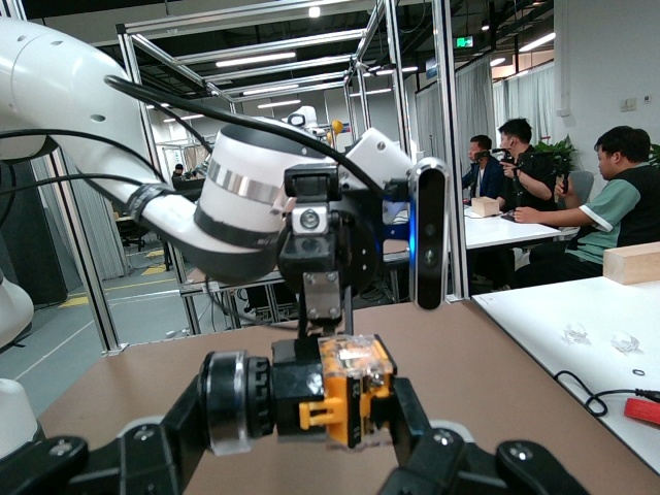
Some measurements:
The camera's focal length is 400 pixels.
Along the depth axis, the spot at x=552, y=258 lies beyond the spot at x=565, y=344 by 112.6 centimetres.
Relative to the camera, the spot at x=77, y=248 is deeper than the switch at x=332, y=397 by 106.4 centimetres.
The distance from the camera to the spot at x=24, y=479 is 9.4 centimetres.
